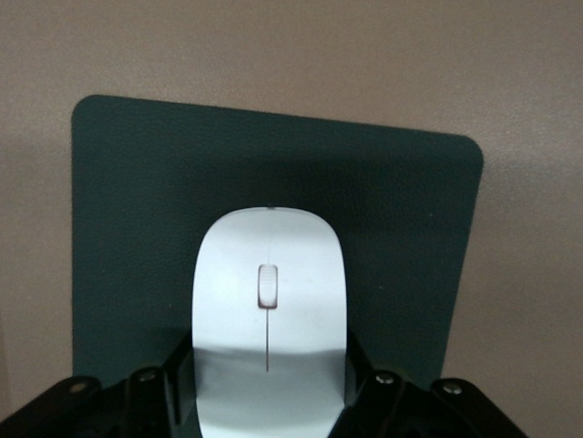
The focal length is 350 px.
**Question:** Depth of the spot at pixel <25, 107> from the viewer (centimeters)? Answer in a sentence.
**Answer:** In this image, the depth of the spot at pixel <25, 107> is roughly 13.7 centimeters.

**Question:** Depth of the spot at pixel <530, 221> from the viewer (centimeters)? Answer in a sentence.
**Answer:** In this image, the depth of the spot at pixel <530, 221> is roughly 15.2 centimeters.

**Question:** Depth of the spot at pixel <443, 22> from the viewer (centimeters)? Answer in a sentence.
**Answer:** In this image, the depth of the spot at pixel <443, 22> is roughly 13.8 centimeters.

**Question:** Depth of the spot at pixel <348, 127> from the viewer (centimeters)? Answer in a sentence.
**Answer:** In this image, the depth of the spot at pixel <348, 127> is roughly 14.2 centimeters.

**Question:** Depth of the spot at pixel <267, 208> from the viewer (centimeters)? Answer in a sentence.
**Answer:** In this image, the depth of the spot at pixel <267, 208> is roughly 14.2 centimeters.

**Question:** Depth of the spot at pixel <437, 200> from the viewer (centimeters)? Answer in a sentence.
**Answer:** In this image, the depth of the spot at pixel <437, 200> is roughly 14.8 centimeters.

